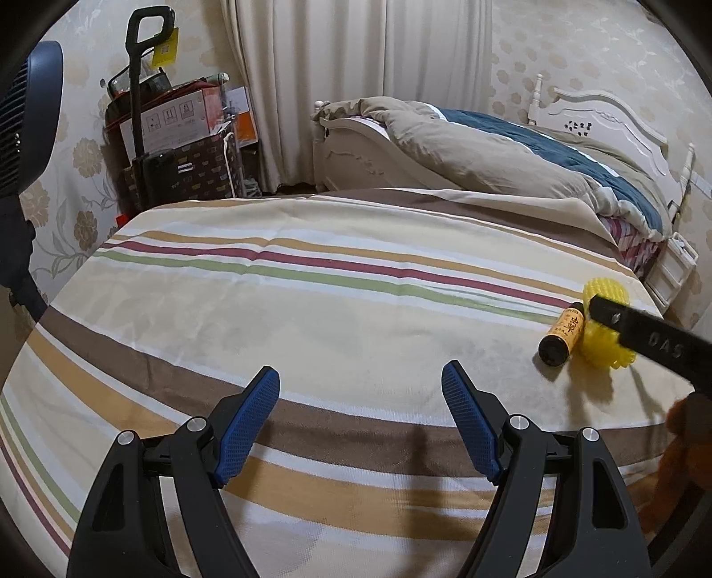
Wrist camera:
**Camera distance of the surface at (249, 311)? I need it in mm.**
The camera is 183 mm from the surface at (249, 311).

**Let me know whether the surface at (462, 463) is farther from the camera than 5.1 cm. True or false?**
true

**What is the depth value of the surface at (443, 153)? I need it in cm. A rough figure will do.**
47 cm from the camera.

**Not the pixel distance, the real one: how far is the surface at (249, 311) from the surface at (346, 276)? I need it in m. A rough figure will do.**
I get 0.08 m.

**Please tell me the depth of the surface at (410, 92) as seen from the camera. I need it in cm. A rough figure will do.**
Somewhere near 156 cm.

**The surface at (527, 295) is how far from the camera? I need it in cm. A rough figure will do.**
20 cm, roughly.

